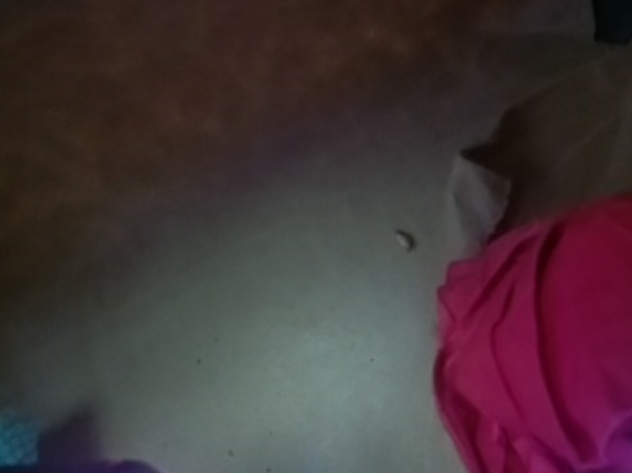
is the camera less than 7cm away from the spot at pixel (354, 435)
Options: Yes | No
No
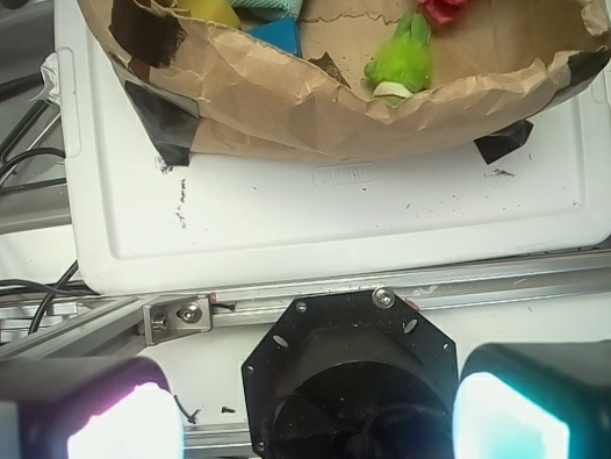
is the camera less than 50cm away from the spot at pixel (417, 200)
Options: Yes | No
Yes
